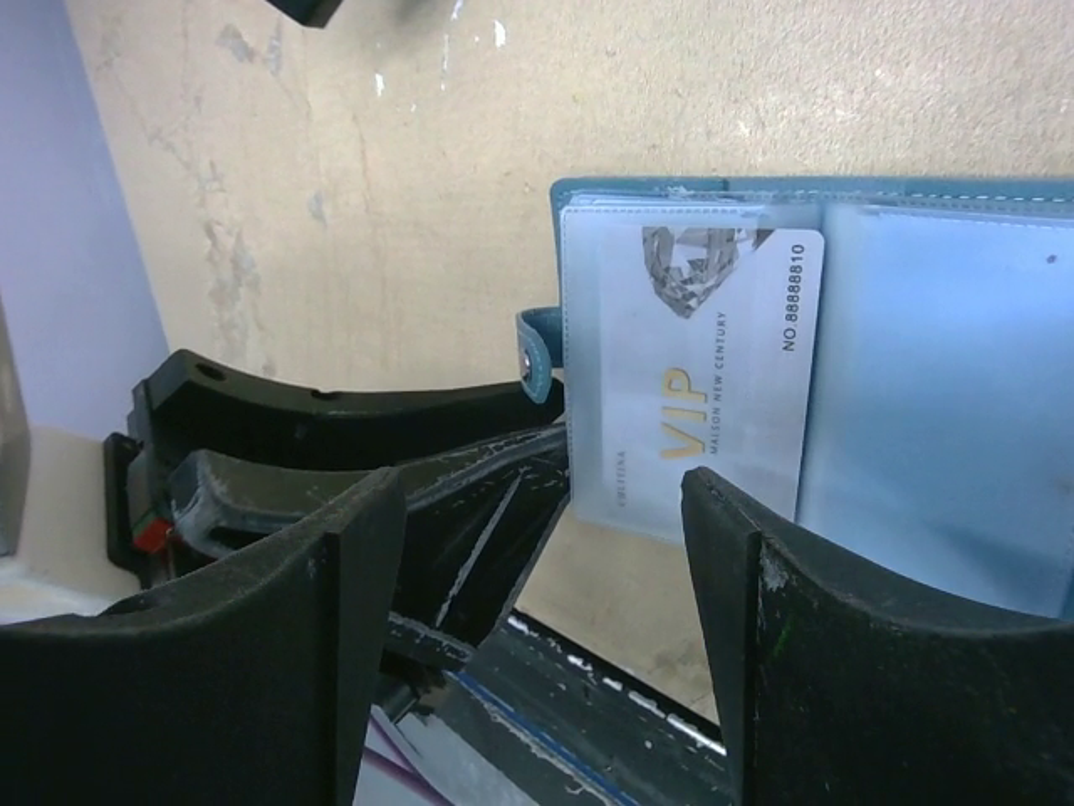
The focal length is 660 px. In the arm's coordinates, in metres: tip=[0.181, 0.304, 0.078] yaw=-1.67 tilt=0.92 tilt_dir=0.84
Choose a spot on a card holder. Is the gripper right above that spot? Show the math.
Card holder: at (937, 454)
Where the gripper would land: (667, 424)
Error right in the image ≈ 0.062 m
Error up in the image ≈ 0.010 m (measured in the arm's xy plane; from this camera angle, the point appears below the landing spot)
Image right, in the arm's axes = (cos(yaw), sin(yaw)) = (cos(-1.67), sin(-1.67)) = (-0.099, -0.995)
Image up, in the arm's axes = (-sin(yaw), cos(yaw)) = (0.995, -0.099)
Move = error right × image right + error up × image up = 0.062 × (-0.099, -0.995) + 0.010 × (0.995, -0.099) = (0.004, -0.063) m
Target = tip + move = (0.181, 0.304) + (0.004, -0.063) = (0.185, 0.241) m
Length of the move = √(0.004² + (-0.063)²) = 0.063 m
Lined up (within 0.02 m)? 0.063 ≥ 0.02, so no
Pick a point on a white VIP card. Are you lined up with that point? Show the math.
White VIP card: at (707, 331)
Where the gripper would land: (667, 424)
Error right in the image ≈ 0.007 m
Error up in the image ≈ 0.028 m
Image right, in the arm's axes = (cos(yaw), sin(yaw)) = (cos(-1.67), sin(-1.67)) = (-0.099, -0.995)
Image up, in the arm's axes = (-sin(yaw), cos(yaw)) = (0.995, -0.099)
Move = error right × image right + error up × image up = 0.007 × (-0.099, -0.995) + 0.028 × (0.995, -0.099) = (0.027, -0.010) m
Target = tip + move = (0.181, 0.304) + (0.027, -0.010) = (0.208, 0.294) m
Length of the move = √(0.027² + (-0.010)²) = 0.029 m
Lined up (within 0.02 m)? 0.029 ≥ 0.02, so no
